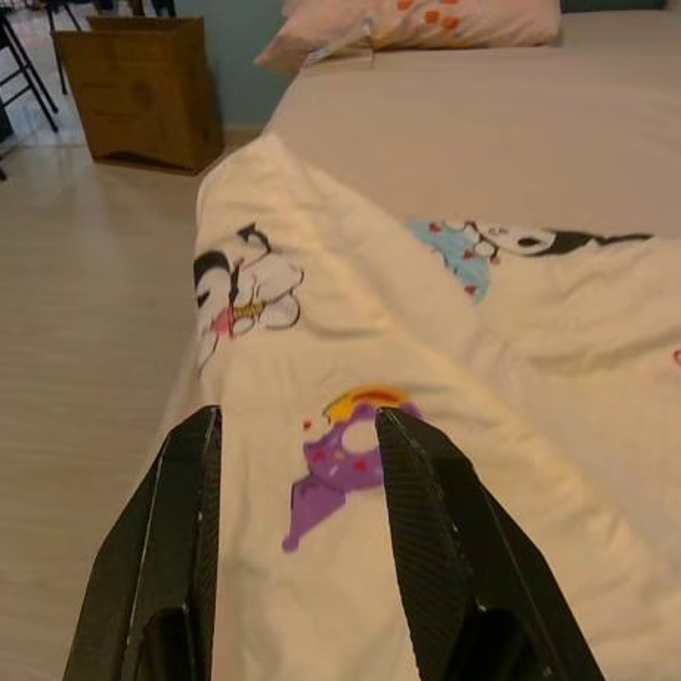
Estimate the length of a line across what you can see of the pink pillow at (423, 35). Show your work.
Actual size ≈ 56.5 cm
Edge pixels: (276, 35), (556, 35)
Size in the image = 556 − 276 = 280 px
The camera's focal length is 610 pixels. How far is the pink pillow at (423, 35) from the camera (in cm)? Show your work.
Depth = focal length × actual size / size in the image = 610 × 56.5 / 280 = 123.1 cm
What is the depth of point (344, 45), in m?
1.206
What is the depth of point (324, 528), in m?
0.379
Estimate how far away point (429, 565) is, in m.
0.085
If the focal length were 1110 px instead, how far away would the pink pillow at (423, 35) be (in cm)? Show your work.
Depth = focal length × actual size / size in the image = 1110 × 56.5 / 280 = 224.0 cm
